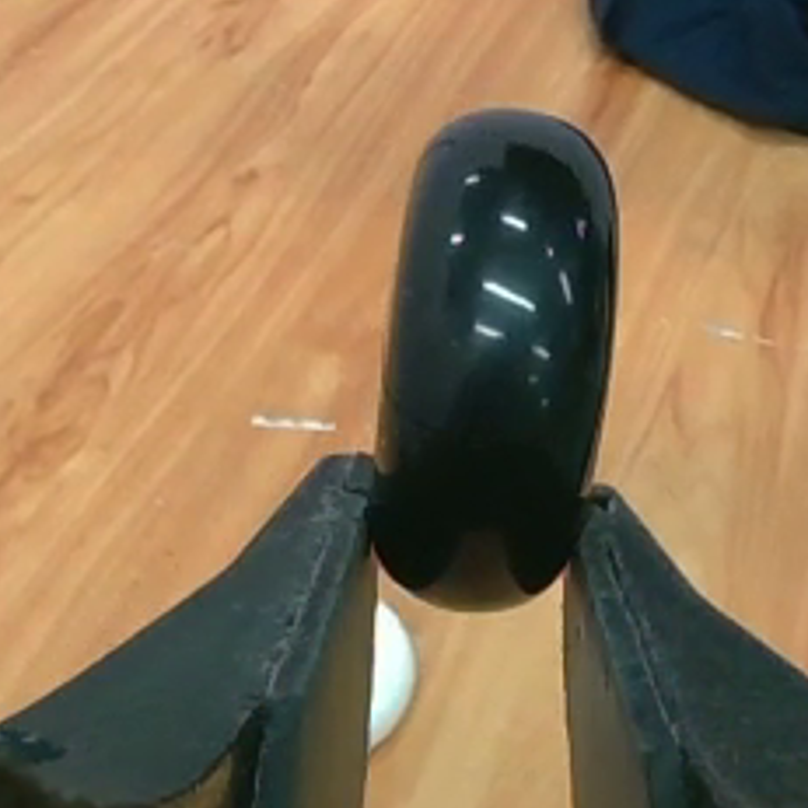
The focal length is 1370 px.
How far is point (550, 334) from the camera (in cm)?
11.8
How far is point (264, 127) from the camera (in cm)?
54.9
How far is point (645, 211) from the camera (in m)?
0.50
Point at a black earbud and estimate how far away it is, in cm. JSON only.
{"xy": [505, 285], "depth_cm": 11.9}
